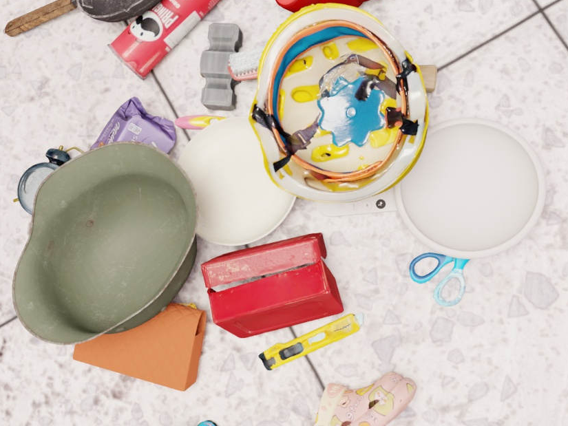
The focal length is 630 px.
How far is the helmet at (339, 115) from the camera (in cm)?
78.8
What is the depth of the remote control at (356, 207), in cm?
85.9
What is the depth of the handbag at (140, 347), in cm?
88.7
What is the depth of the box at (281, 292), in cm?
81.8
